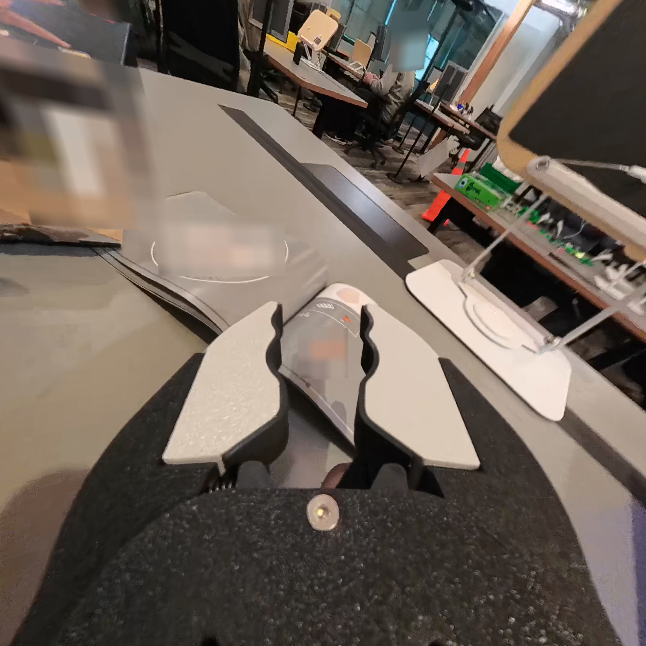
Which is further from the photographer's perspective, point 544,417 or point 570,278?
point 570,278

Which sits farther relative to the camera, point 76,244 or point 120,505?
point 76,244

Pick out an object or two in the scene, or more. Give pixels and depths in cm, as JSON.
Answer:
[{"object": "instruction booklet", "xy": [209, 290], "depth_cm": 19.2}, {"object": "tabletop", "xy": [70, 332], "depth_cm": 16.1}]

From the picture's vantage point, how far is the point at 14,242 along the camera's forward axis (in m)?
0.182

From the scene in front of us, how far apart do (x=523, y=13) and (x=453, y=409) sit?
7284 millimetres

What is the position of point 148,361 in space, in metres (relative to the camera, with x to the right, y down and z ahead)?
(-0.108, 0.024, 0.168)

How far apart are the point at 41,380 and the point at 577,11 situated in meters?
7.625

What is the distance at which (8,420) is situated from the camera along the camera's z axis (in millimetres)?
127

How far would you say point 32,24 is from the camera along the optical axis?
0.221m

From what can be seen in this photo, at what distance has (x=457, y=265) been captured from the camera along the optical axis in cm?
43.6

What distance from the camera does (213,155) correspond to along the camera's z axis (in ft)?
1.195

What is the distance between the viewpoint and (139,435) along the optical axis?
0.066 m

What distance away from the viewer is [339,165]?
0.533 m

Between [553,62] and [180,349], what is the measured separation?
18.19 inches

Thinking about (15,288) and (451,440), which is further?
(15,288)

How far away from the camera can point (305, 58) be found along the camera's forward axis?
2364 millimetres

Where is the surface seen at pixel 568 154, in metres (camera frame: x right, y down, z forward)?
(0.265, -0.182, 0.292)

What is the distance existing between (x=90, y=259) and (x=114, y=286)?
0.030 metres
